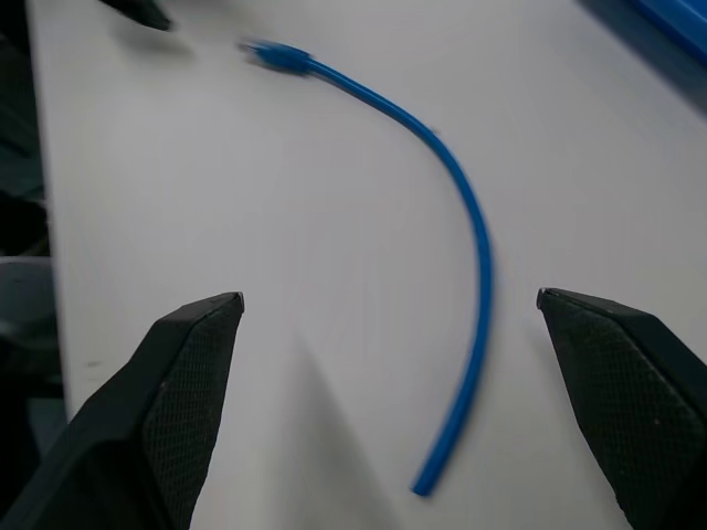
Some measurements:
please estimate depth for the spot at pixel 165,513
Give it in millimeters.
About 61 millimeters.
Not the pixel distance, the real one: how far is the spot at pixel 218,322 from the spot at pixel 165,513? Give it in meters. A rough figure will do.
About 0.03 meters.
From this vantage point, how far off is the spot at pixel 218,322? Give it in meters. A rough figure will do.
About 0.08 meters.
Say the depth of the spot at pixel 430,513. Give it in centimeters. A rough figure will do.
About 12 centimeters.
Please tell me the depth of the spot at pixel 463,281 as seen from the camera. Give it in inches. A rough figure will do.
About 6 inches.
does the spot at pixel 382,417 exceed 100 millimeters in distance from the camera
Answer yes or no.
Yes.
